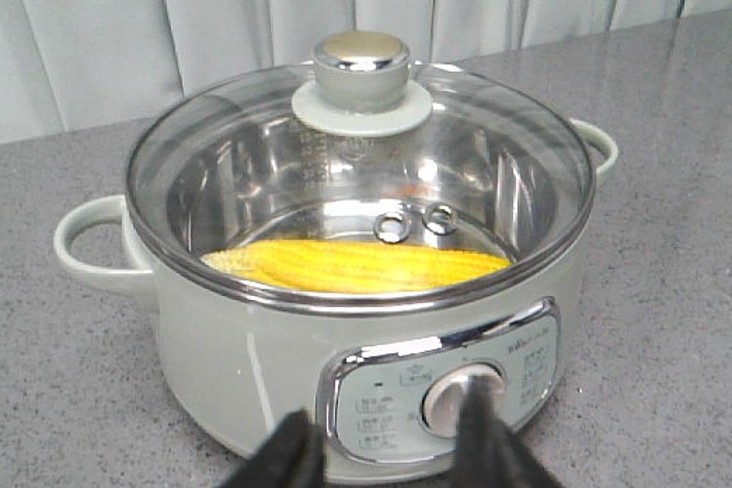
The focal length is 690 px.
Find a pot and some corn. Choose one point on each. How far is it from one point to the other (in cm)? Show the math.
Pot: pixel (358, 143), depth ≈ 31.9 cm
Corn: pixel (354, 267), depth ≈ 36.0 cm
Gap in the image plane ≈ 5.5 cm
Depth gap = 36.0 − 31.9 = 4.1 cm
Distance = √(gap in the image plane² + depth gap²) = √(5.5² + 4.1²) = 6.9 cm
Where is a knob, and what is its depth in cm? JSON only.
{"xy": [445, 398], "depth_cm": 29.4}
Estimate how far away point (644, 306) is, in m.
0.482
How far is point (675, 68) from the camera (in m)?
0.806
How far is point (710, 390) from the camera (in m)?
0.423
